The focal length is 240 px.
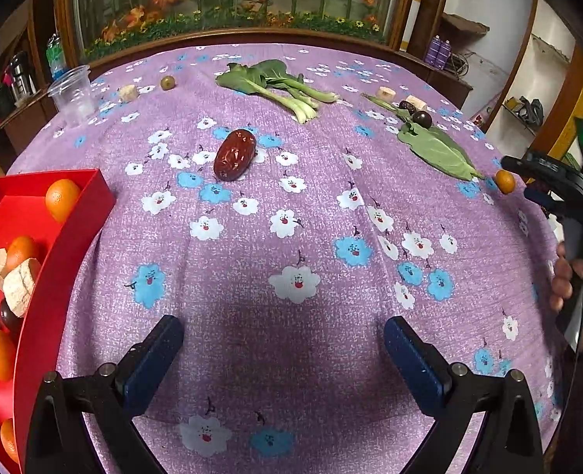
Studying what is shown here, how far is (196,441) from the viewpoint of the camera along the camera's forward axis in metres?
0.07

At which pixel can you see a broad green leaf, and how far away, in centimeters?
(435, 149), 22.9 centimeters

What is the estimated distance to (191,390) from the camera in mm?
90

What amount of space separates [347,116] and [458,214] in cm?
15.9

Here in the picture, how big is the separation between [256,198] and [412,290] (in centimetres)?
12.0

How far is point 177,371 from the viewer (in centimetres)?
9.4

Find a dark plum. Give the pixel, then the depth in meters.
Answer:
(421, 118), 0.257 meters

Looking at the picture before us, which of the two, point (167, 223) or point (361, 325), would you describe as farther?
point (167, 223)

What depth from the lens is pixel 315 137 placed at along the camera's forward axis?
202 millimetres

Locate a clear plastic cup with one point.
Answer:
(72, 94)

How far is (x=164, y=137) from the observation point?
7.64 inches

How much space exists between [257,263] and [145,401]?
9.3cm

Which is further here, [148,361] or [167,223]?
[167,223]

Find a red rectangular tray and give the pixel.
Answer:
(46, 296)

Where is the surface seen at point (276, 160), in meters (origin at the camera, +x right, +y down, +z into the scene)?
(-0.012, -0.062, 0.187)

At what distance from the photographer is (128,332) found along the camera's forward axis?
99mm

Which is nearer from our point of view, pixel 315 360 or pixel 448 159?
pixel 315 360

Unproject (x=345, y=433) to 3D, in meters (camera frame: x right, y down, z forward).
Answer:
(0.027, 0.095, 0.085)

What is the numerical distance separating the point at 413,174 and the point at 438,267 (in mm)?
101

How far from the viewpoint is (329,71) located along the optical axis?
0.37 m

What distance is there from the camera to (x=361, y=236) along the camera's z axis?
0.491ft

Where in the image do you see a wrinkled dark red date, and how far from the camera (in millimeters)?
(233,155), 158 millimeters
